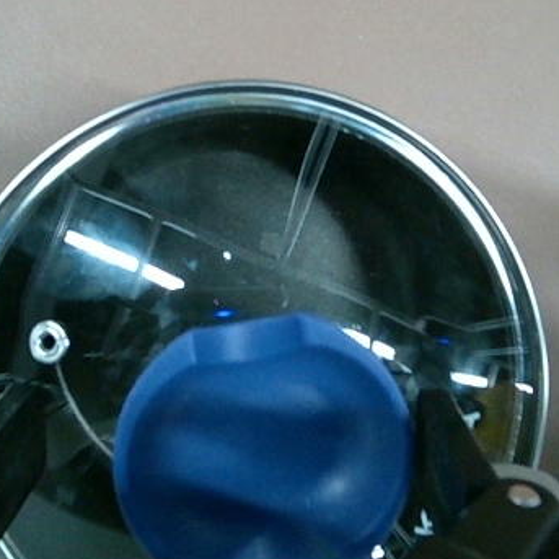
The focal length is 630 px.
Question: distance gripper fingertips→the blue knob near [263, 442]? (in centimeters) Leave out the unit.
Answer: 3.6

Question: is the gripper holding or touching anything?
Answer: looks like it's at the blue knob, contact isn't clear

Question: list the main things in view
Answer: glass lid with metal rim, blue knob, small metal vent ring, black gripper parts, brownish-pink surface

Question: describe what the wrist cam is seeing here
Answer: A round glass lid with a shiny metal rim sits over a dark interior, on a plain brownish-pink surface. A large blue object is in front of it near the bottom of the frame, with dark gripper parts on both sides. Ceiling lights reflect in the glass.

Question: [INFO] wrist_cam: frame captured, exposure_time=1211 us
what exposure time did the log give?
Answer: 1211 us

